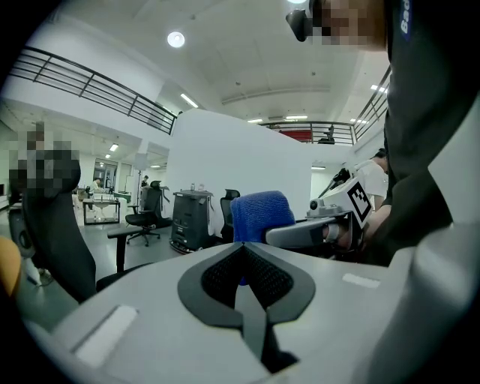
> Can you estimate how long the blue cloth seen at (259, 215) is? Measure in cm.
9 cm
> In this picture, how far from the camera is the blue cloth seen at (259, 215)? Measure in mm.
144 mm
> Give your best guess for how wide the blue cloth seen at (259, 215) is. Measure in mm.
60 mm
